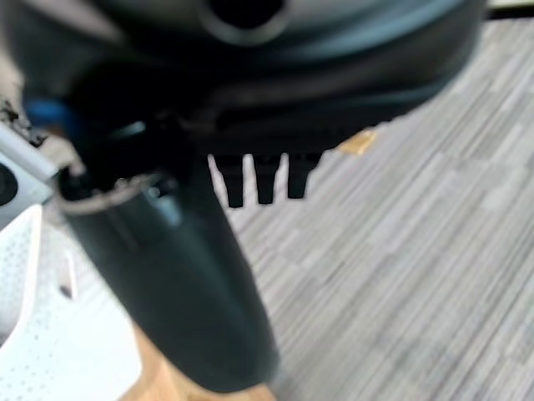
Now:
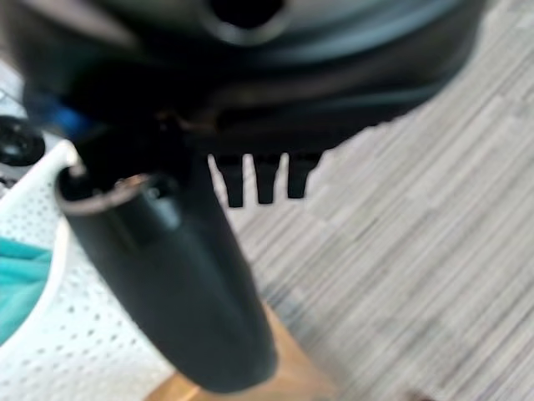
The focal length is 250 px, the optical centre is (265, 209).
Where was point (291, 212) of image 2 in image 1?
[265, 255]
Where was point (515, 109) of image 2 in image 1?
[455, 164]
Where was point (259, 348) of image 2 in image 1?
on the gripper
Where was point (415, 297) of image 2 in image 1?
[382, 340]
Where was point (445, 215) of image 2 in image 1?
[402, 258]
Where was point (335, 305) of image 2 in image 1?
[309, 351]
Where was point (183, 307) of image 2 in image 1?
on the gripper
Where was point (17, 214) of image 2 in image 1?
out of view
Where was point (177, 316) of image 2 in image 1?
on the gripper
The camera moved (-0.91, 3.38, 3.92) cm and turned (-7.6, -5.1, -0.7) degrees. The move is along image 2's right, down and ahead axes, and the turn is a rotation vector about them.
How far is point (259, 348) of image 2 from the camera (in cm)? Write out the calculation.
Match in image 1: it moves with the camera, so can't triangulate
Depth by eye: about 10.6 cm
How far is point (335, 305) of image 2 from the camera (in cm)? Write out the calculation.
Match in image 1: (309, 351)
Lens distortion: small
Without the rotation = (309, 351) rotated by (7.6, 5.1, 0.7) degrees = (327, 313)
Disparity in x = 327 - 335 = -8 px, too small to triangulate
Depth by eye: about 59.8 cm
